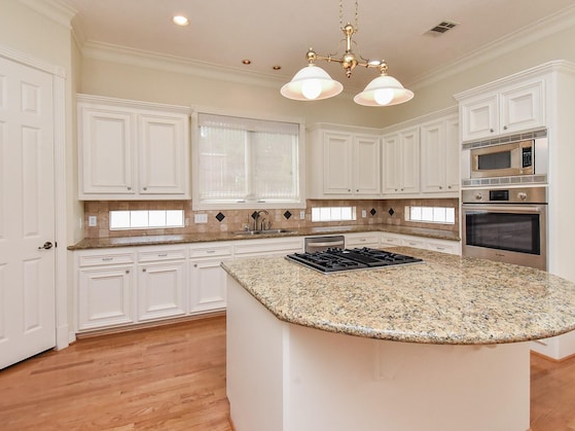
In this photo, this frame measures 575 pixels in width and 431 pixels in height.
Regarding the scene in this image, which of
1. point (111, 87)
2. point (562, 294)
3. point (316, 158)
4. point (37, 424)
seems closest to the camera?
point (562, 294)

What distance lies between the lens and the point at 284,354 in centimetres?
121

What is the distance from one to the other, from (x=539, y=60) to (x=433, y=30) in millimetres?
1073

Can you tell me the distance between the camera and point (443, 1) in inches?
108

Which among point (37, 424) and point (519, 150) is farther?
point (519, 150)

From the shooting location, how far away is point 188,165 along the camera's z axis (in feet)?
12.4

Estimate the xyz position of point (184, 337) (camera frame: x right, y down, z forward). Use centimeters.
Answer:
(-97, 116, 314)

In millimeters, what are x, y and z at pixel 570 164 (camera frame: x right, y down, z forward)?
(2300, -418, 2584)

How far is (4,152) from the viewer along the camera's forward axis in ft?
8.35

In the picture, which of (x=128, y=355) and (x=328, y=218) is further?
(x=328, y=218)

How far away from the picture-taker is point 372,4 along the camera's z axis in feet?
9.14

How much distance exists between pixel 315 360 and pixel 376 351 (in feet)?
0.84

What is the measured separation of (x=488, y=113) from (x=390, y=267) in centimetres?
219

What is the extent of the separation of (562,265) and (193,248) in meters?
3.31

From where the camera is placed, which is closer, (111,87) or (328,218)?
(111,87)

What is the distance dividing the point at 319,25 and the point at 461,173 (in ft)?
6.65

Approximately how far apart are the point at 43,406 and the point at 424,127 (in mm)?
4370

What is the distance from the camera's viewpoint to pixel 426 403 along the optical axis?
1.40 meters

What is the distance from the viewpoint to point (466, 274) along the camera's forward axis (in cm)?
157

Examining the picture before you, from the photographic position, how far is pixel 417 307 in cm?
109

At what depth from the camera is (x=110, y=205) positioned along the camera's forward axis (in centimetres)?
368

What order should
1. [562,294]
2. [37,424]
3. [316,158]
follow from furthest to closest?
[316,158]
[37,424]
[562,294]

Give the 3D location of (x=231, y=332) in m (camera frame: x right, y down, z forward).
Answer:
(-0.32, 0.68, 1.92)
